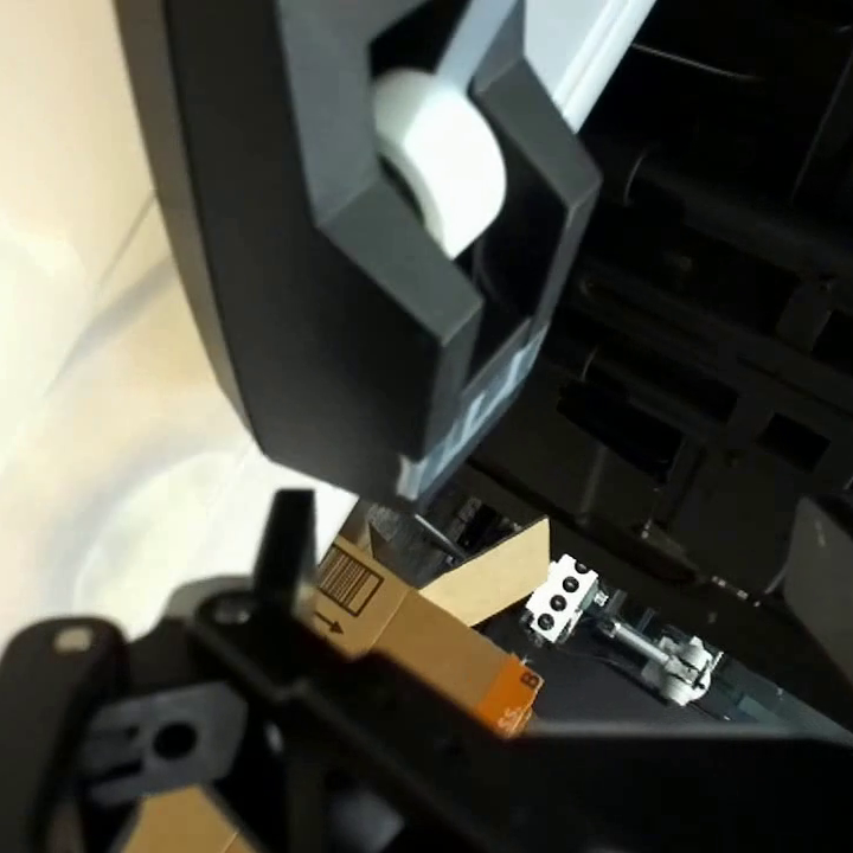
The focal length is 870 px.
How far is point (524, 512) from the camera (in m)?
1.475
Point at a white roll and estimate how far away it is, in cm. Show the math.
Pixel: (440, 149)
Edges: (391, 71), (488, 226)
Span in pixels = sqrt((488 - 391)^2 + (226 - 71)^2) = 183 px
True span ≈ 3.5 cm
Distance from the camera = focal length * true span / span in pixels = 870 * 3.5 / 183 = 16.6 cm
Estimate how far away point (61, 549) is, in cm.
23.1
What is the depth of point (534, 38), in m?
0.299
